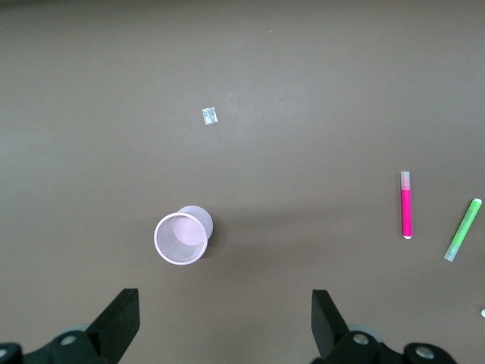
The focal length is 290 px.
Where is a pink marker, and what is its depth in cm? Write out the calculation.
Position in the image: (406, 212)
Opposite edges: (405, 171), (407, 238)
Apparent span = sqrt((407 - 405)^2 + (238 - 171)^2) = 67 px
Actual span: about 13.0 cm
Depth = focal length * actual span / apparent span = 290 * 13.0 / 67 = 56.3 cm
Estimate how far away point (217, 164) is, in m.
0.574
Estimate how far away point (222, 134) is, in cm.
56.8
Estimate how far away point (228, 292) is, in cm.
59.9
